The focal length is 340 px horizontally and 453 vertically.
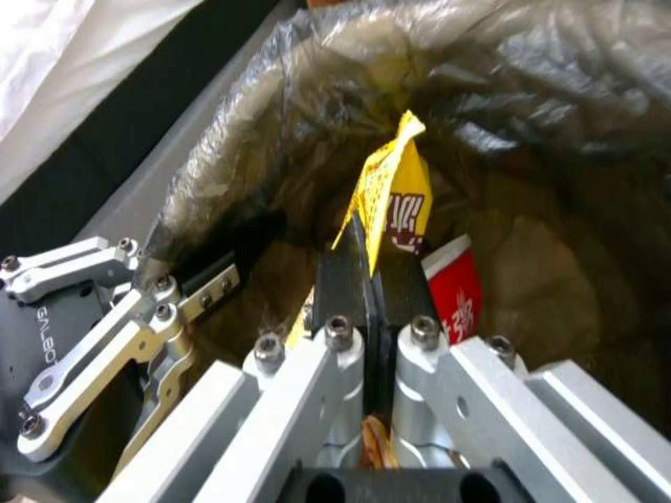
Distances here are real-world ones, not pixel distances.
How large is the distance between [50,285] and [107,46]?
695 millimetres

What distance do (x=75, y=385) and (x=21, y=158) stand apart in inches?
26.72

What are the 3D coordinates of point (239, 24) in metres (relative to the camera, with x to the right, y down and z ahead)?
(-0.259, -0.464, 0.902)

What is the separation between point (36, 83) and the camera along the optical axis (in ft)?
1.821

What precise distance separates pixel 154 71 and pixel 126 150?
14.7cm

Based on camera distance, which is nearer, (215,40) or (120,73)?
(120,73)

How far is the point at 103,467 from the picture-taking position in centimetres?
11.9

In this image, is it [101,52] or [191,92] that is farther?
[191,92]

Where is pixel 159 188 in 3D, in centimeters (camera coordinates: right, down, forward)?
(-42.5, -11.8, 81.1)

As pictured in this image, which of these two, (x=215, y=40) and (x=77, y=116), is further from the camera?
(x=215, y=40)

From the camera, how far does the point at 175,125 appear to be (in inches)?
32.92

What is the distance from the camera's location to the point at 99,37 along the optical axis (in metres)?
0.634

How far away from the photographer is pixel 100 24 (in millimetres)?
626

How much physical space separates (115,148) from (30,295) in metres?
0.737

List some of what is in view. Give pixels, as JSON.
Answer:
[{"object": "red wrapper", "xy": [454, 293]}, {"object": "packet", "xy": [392, 195]}]

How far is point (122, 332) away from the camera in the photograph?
4.96 inches

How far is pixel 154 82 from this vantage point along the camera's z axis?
0.766m

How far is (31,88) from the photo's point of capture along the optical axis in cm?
55.2
